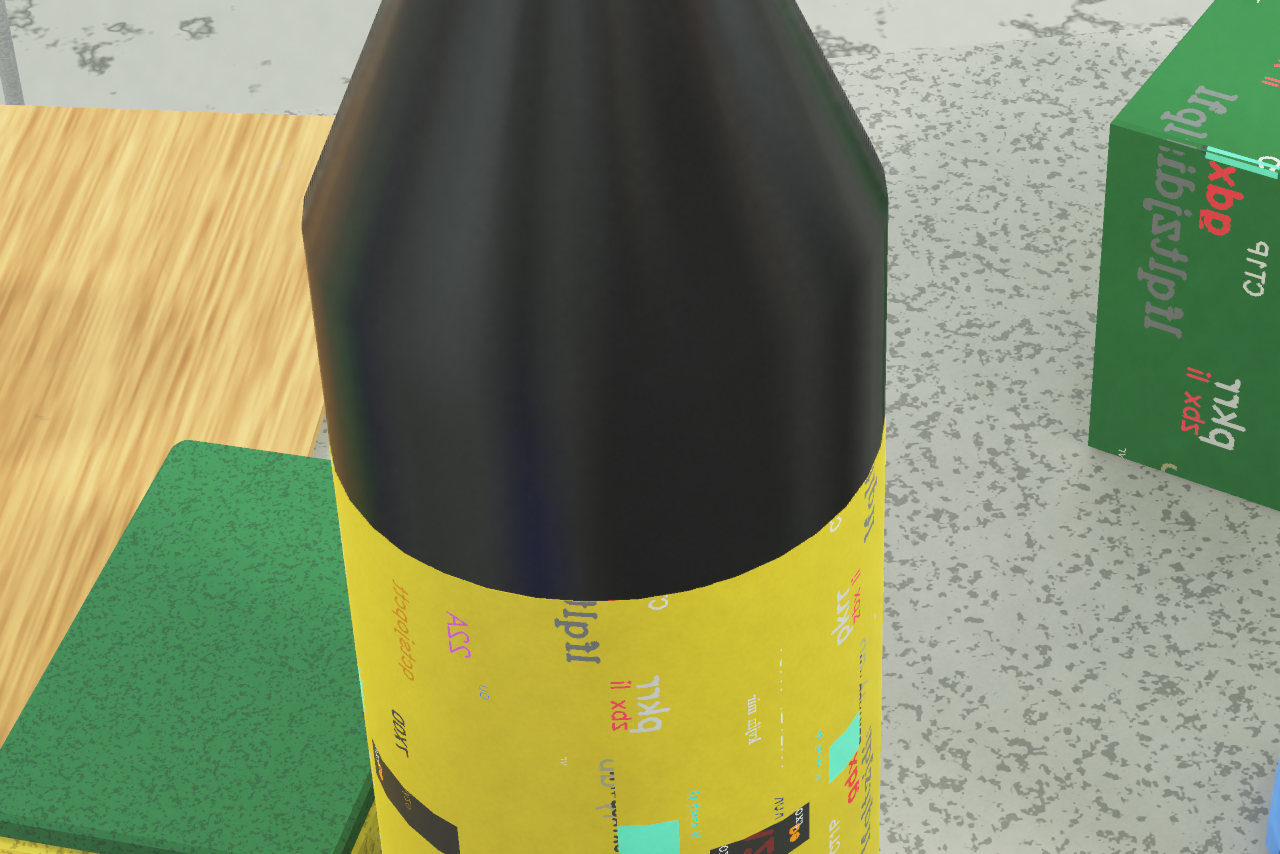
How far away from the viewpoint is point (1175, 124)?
1.980 feet

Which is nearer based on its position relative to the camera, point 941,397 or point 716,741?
point 716,741

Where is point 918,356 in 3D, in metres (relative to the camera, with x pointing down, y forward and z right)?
(-0.015, 0.683, 0.060)

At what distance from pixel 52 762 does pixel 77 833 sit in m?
0.017

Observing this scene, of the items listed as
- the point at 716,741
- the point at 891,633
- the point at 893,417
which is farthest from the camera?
the point at 893,417

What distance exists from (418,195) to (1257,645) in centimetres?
27.7

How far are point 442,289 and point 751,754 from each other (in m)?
0.086

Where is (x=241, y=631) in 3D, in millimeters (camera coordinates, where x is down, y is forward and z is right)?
(36, 569, -71)

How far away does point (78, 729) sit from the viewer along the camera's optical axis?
21.72 inches

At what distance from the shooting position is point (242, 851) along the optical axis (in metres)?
0.528

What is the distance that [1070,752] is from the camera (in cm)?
59.2

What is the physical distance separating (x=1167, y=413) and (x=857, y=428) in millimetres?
238

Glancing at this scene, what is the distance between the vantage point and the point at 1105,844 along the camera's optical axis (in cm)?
57.4

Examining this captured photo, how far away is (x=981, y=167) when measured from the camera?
0.736 meters

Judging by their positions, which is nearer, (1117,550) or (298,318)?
(1117,550)

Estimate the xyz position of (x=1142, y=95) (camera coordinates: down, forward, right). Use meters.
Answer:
(-0.063, 0.611, 0.096)

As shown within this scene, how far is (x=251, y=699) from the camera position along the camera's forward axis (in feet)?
1.823

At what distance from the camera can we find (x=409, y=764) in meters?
0.446

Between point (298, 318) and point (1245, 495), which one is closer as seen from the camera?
point (1245, 495)

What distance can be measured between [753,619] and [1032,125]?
35.3cm

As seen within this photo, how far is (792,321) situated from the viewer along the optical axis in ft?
1.283

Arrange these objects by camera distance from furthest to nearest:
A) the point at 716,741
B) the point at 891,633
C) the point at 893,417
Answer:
the point at 893,417, the point at 891,633, the point at 716,741

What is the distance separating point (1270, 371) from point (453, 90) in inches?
11.11
